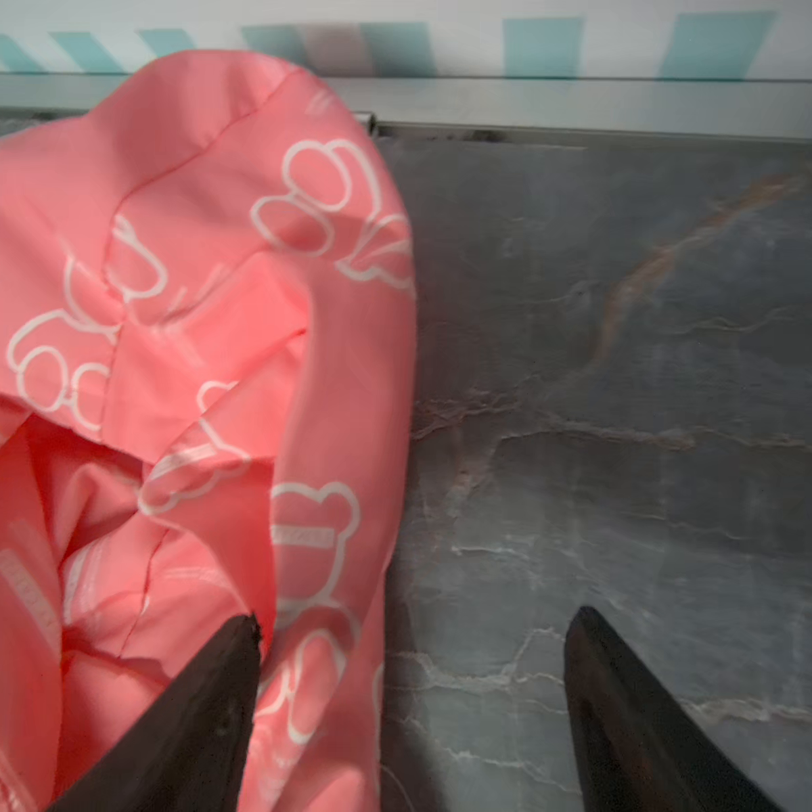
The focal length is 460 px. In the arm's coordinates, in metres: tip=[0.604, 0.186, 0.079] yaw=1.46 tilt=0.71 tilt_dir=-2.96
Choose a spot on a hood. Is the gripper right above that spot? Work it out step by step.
Hood: at (188, 280)
Spot straight below the gripper: (452, 600)
Gap right in the picture ~ -0.064 m
Gap up in the picture ~ 0.086 m
Picture right, in the arm's axes = (cos(yaw), sin(yaw)) = (cos(1.46), sin(1.46)) = (0.111, 0.994)
Picture up, in the arm's axes = (-sin(yaw), cos(yaw)) = (-0.994, 0.111)
Move = gap right * picture right + gap up * picture up = -0.064 * (0.111, 0.994) + 0.086 * (-0.994, 0.111) = (-0.093, -0.054) m
Goal = tip + move = (0.604, 0.186) + (-0.093, -0.054) = (0.511, 0.132) m
Distance to move = sqrt((-0.093)**2 + (-0.054)**2) = 0.108 m
Lined up (within 0.02 m)? 0.108 >= 0.02, so no
